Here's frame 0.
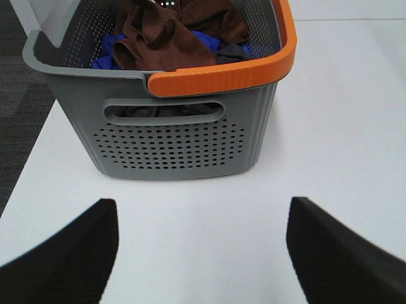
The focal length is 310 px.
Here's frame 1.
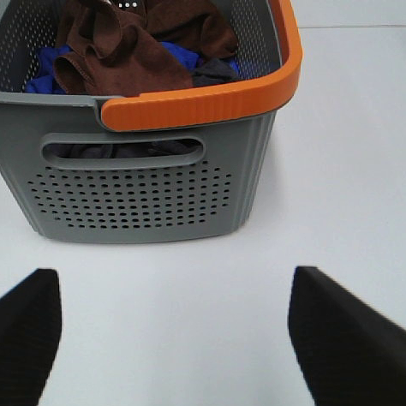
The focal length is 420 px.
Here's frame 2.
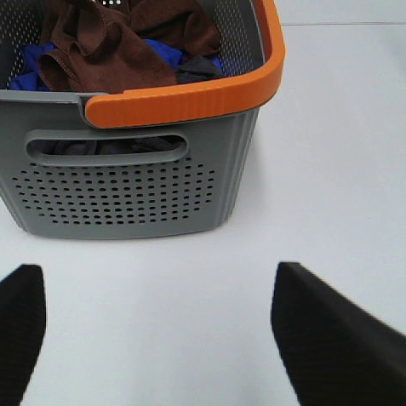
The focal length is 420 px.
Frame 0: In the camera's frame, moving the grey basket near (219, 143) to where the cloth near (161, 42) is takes 0.075 meters left, 0.137 meters up and 0.066 meters forward.
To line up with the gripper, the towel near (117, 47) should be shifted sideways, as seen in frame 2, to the right.
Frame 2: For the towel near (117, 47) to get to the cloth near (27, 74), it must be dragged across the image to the left.
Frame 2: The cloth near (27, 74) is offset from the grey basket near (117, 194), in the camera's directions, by 0.111 meters left, 0.130 meters up and 0.109 meters forward.
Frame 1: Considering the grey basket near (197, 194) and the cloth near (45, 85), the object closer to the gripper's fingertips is the grey basket.
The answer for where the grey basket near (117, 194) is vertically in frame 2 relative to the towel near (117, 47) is down.
